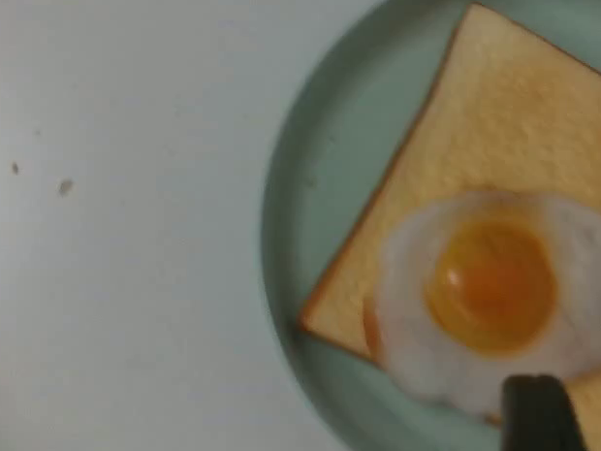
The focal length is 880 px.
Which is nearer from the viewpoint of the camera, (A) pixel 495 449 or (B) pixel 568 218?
(A) pixel 495 449

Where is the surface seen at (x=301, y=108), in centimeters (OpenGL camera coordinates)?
(0.0, 3.4, -25.7)

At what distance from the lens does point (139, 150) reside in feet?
0.853

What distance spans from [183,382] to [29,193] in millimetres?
69

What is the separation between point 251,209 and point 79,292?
0.054 metres

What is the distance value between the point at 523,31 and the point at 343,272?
8.7cm

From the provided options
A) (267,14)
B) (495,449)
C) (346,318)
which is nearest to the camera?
(495,449)

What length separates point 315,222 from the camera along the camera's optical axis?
26.0cm

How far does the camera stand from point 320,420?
0.816 ft

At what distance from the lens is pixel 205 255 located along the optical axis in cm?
26.0

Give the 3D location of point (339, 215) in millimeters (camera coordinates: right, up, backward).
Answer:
(12, 3, -260)

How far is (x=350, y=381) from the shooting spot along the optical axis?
10.16 inches

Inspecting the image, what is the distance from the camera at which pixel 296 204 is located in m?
0.259

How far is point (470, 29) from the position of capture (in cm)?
25.0

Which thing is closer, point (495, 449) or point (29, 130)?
point (495, 449)

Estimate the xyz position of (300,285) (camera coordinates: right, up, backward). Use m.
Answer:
(0.000, -0.018, -0.256)

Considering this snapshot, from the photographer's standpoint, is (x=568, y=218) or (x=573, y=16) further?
(x=573, y=16)

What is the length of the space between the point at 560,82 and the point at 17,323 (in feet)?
0.549

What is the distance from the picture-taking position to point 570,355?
0.796 ft

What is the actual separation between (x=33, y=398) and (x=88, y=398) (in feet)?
0.048

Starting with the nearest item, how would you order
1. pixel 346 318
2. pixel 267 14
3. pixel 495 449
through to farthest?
1. pixel 495 449
2. pixel 346 318
3. pixel 267 14

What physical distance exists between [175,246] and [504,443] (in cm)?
17.4

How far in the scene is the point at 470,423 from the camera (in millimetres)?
260
